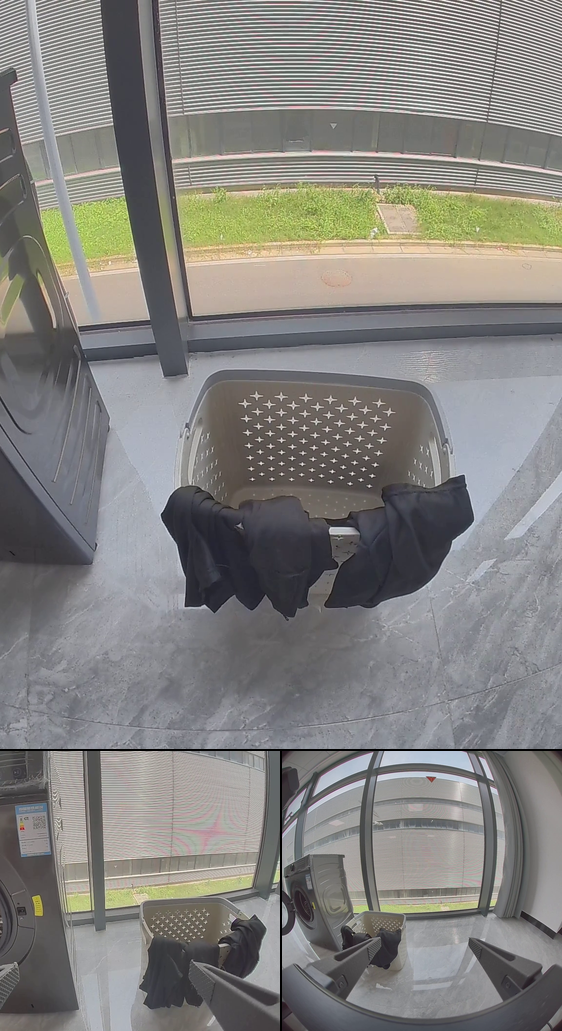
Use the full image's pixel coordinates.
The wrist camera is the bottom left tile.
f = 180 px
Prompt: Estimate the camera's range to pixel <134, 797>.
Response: It's 97.4 centimeters away.

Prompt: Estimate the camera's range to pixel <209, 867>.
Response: It's 137.8 centimeters away.

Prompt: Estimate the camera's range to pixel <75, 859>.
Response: It's 97.1 centimeters away.

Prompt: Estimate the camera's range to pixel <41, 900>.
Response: It's 38.0 centimeters away.

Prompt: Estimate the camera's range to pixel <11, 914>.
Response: It's 37.3 centimeters away.

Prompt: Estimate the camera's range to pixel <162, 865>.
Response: It's 122.9 centimeters away.

